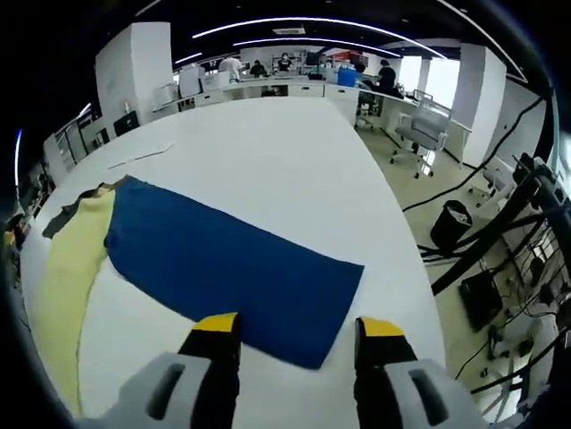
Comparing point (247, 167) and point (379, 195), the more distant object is point (247, 167).
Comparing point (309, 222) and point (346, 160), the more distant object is point (346, 160).
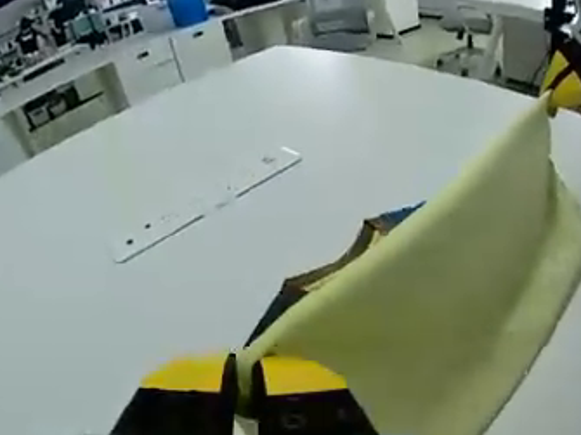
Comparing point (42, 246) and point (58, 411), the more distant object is point (42, 246).
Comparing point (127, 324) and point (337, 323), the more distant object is point (127, 324).
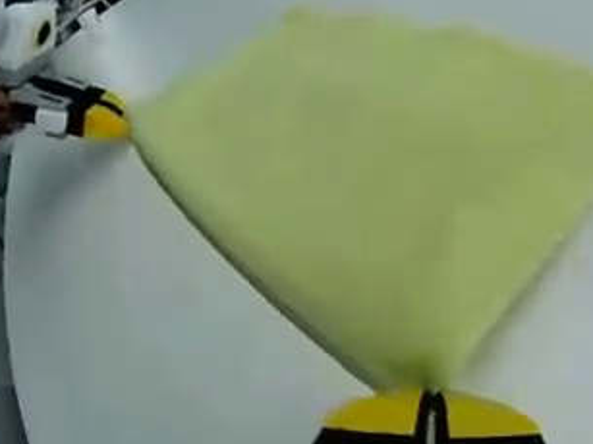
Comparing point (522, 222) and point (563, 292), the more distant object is point (522, 222).
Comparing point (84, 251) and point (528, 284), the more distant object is point (84, 251).
